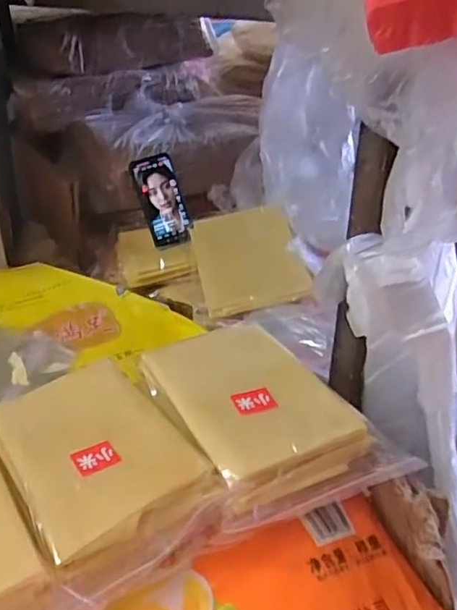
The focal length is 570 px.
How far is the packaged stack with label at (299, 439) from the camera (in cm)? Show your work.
Edges: (223, 533), (419, 459)
True size across the view ≈ 21.2 cm
Apparent size = sqrt((419 - 223)^2 + (533 - 459)^2) = 210 px
Depth = focal length * true size / apparent size = 570 * 21.2 / 210 = 57.5 cm
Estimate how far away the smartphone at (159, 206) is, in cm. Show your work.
Edges: (146, 156), (176, 245)
True size across the view ≈ 15.9 cm
Apparent size = sqrt((176 - 146)^2 + (245 - 156)^2) = 94 px
Depth = focal length * true size / apparent size = 570 * 15.9 / 94 = 96.4 cm
